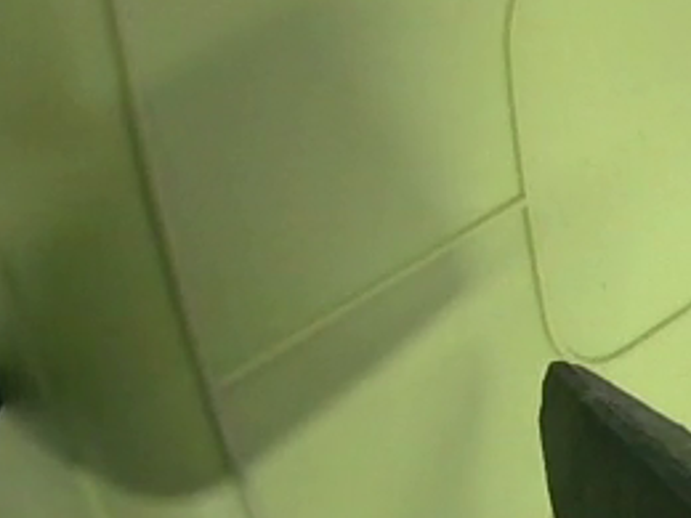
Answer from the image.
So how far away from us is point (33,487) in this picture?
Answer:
Roughly 149 mm.
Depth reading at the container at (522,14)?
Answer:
Roughly 151 mm.
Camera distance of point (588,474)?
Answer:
Roughly 131 mm.
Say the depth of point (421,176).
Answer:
Roughly 144 mm.
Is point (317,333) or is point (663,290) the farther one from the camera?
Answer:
Point (663,290).
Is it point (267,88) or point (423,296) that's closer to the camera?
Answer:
Point (267,88).
